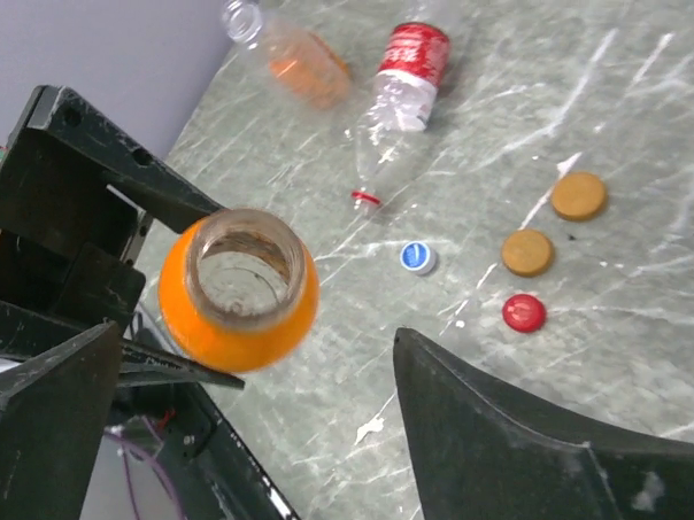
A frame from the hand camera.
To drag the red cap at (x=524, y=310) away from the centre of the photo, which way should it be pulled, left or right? right
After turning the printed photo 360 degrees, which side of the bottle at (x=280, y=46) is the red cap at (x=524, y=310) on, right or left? right
